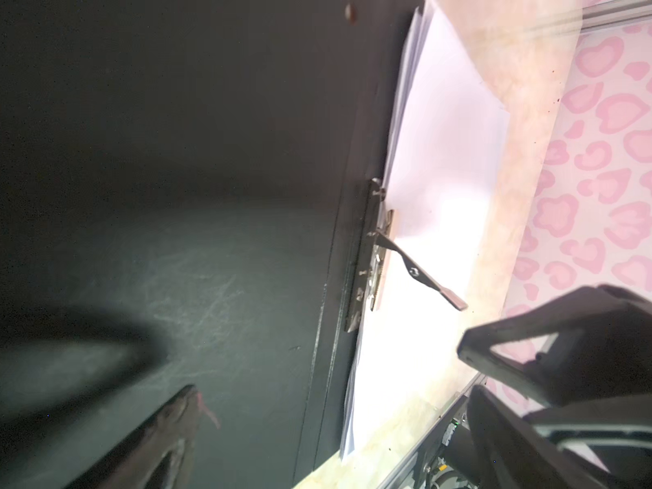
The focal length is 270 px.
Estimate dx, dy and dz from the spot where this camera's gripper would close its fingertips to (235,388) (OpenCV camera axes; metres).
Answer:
(-0.045, 0.014, 0.039)

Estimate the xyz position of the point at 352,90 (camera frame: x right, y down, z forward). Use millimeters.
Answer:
(14, -73, 139)

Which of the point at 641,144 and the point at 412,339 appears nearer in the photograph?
the point at 412,339

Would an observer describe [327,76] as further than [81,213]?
Yes

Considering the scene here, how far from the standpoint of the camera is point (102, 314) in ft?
0.289

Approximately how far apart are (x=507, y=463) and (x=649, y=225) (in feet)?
2.416

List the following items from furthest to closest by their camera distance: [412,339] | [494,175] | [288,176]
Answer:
[494,175], [412,339], [288,176]

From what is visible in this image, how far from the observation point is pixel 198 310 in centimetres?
11.0

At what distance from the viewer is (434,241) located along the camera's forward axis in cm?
25.9

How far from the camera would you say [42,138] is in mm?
70

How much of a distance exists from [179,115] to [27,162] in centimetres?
3.8

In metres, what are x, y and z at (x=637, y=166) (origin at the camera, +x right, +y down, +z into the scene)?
(0.617, -0.145, 0.527)

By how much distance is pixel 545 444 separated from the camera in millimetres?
65

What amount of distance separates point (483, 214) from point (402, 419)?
25.8 centimetres

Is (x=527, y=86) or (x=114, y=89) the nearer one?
(x=114, y=89)

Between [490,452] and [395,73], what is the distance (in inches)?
6.82

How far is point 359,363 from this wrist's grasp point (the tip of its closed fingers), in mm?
120

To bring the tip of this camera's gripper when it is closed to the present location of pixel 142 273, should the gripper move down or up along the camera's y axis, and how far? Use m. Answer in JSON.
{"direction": "up", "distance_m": 0.042}

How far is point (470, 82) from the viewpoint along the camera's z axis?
236 millimetres

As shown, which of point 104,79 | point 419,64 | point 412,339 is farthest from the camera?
point 412,339

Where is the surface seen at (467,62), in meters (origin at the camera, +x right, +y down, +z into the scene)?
(0.115, -0.138, 0.219)

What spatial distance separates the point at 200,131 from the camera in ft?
0.311

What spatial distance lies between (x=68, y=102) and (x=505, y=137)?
425mm

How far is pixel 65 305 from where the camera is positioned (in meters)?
0.081

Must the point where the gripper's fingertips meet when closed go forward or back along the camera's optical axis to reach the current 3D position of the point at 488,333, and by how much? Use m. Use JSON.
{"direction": "forward", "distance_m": 0.037}

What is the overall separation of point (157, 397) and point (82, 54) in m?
0.107

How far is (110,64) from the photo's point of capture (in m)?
0.075
